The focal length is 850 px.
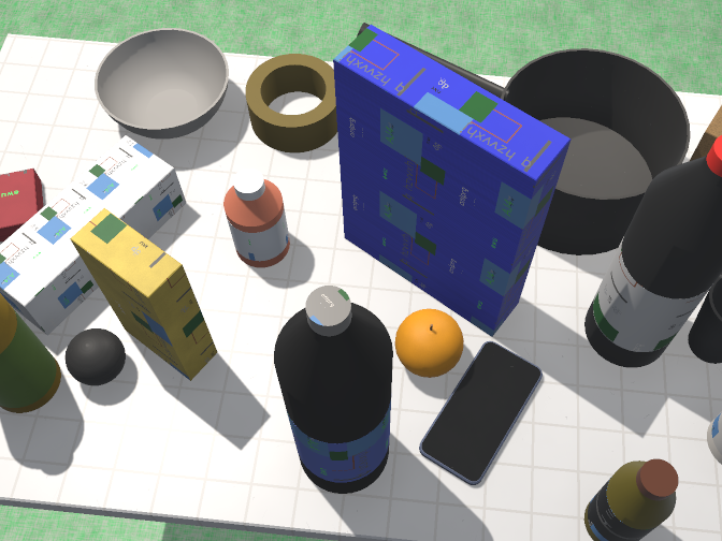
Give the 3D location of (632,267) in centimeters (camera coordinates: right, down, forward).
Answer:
(23.7, -0.2, 73.8)

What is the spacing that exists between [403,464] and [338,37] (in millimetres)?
1619

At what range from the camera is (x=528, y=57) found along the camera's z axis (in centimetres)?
218.9

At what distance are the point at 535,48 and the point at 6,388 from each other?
174.4cm

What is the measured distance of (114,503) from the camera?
2.664 ft

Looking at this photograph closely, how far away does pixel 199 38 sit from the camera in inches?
40.26

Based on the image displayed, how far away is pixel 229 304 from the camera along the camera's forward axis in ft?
2.99

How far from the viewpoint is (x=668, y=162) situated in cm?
92.5

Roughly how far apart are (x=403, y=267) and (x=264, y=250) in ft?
0.48

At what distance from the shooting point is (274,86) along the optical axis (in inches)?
40.57

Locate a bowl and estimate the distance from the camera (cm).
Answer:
(162,83), 105.5 cm

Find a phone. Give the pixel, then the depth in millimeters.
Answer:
(480, 412), 840 millimeters

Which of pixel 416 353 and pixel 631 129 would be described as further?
pixel 631 129

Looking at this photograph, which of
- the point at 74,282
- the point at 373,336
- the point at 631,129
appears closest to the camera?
the point at 373,336

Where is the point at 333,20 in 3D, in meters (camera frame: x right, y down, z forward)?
(-0.072, -0.660, 2.259)

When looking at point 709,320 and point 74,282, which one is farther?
point 74,282

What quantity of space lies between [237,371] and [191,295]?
0.14 metres

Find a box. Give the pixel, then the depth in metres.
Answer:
[441,176], 0.725 metres

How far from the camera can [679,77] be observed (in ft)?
7.05

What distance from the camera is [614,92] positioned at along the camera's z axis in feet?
3.18
